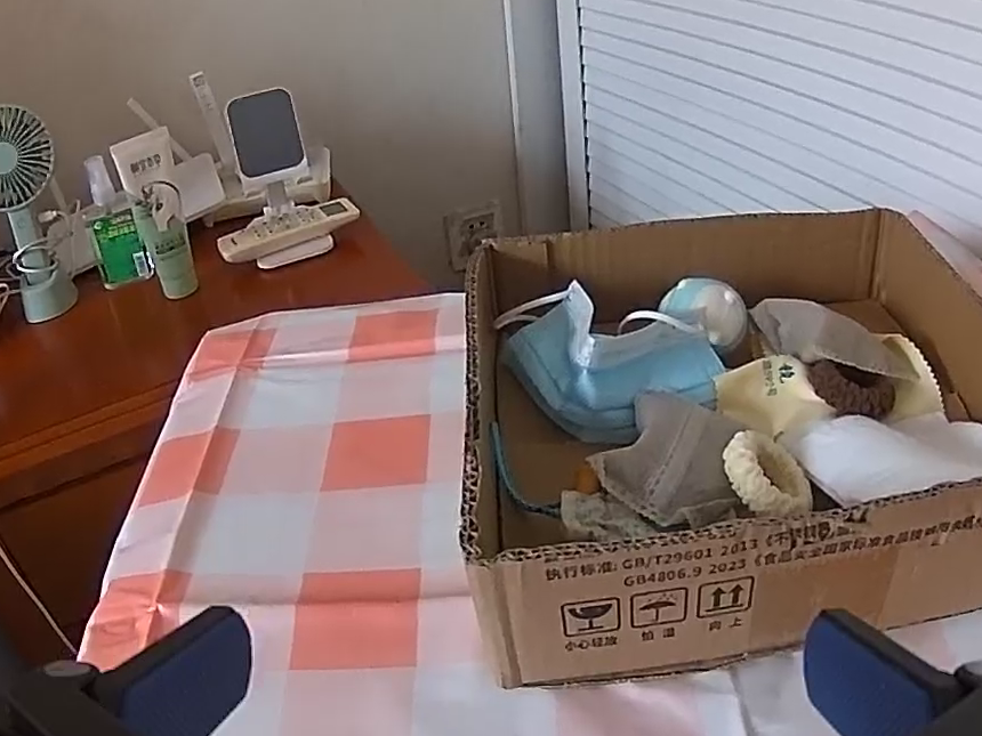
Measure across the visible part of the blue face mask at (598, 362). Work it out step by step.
Real size ≈ 8.3 cm
Endpoints: (531, 394), (684, 324)
Size in pixels = √((684 − 531)² + (394 − 324)²) = 168 px
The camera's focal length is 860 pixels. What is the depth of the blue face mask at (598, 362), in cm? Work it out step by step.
Depth = focal length × real size ÷ size in pixels = 860 × 8.3 ÷ 168 = 42.5 cm
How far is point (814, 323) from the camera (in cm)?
41.5
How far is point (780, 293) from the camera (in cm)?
50.3
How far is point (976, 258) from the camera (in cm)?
57.1
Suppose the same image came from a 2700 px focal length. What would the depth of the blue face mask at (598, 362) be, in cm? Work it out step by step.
Depth = focal length × real size ÷ size in pixels = 2700 × 8.3 ÷ 168 = 133.4 cm
